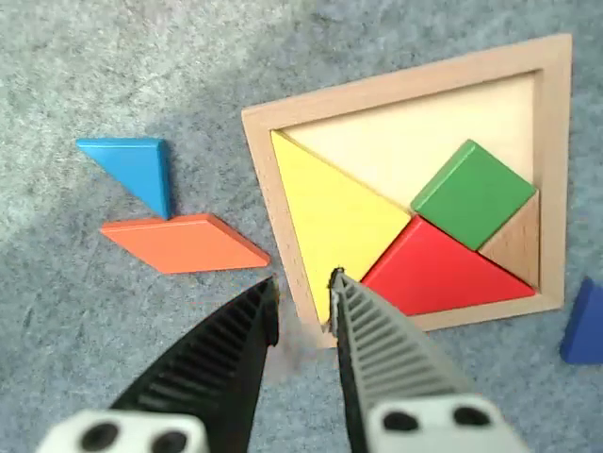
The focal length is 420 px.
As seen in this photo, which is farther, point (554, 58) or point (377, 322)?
point (554, 58)

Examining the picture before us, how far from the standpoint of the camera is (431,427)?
7.1 centimetres

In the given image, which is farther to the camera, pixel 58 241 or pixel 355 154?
pixel 58 241

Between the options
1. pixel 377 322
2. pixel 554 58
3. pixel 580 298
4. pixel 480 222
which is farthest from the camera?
pixel 580 298

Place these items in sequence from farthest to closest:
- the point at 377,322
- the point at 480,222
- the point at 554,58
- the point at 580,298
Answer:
the point at 580,298, the point at 480,222, the point at 554,58, the point at 377,322

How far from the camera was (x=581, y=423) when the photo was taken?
233 mm

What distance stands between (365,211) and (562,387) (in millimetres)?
150

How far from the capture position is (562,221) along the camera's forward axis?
0.18m

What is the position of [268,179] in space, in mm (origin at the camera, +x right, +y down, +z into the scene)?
(-13, -19, 171)

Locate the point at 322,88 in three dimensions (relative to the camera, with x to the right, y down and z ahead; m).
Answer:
(0.008, -0.053, 0.165)

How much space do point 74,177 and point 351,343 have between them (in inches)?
5.71

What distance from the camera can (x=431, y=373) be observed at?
3.41 inches

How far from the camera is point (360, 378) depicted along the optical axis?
0.286 feet

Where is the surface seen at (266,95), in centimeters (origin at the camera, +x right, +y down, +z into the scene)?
(-1.4, -5.1, 16.7)

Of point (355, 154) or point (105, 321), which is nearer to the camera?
point (355, 154)

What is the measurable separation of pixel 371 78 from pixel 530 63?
0.183 feet

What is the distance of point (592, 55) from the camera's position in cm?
15.7

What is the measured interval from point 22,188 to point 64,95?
0.05 metres

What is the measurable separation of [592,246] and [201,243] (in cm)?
17.3

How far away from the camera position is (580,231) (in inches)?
7.36

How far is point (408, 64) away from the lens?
0.16m

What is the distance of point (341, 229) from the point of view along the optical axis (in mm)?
178

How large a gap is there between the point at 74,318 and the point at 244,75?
147 mm
